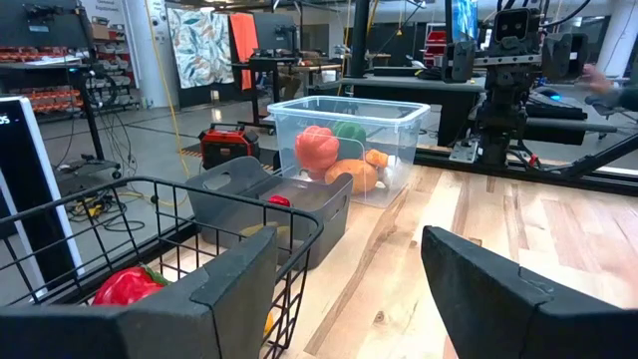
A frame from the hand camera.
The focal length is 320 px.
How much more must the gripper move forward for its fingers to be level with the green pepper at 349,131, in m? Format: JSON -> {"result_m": 0.398}
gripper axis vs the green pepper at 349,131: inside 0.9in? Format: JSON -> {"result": false}
